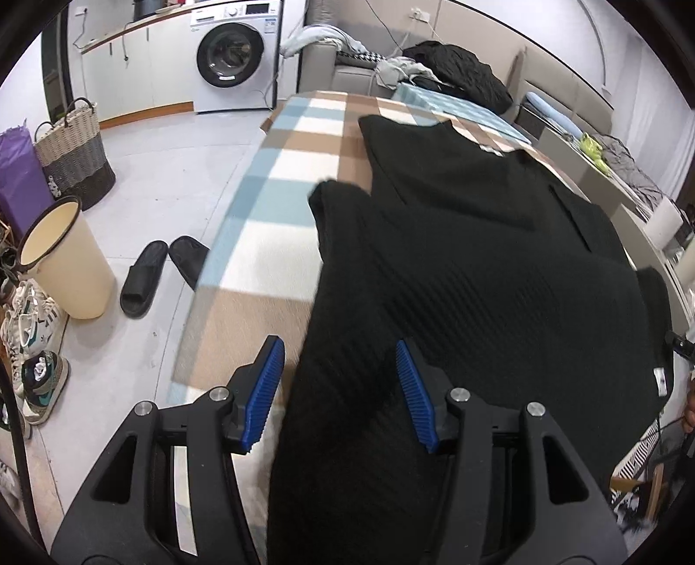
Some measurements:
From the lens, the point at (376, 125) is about 34.8 centimeters away.
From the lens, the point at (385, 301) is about 16.1 centimeters away.
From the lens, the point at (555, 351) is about 16.1 centimeters away.
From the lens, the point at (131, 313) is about 62.8 centimeters away.
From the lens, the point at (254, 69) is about 142.2 centimeters away.
